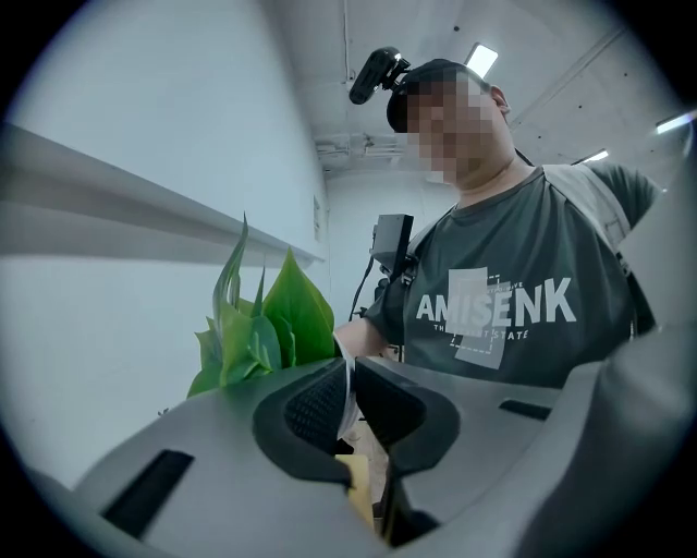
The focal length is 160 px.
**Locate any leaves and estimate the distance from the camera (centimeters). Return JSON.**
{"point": [268, 326], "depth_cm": 10}

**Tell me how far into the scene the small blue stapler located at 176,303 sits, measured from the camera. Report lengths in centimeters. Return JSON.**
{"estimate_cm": null}

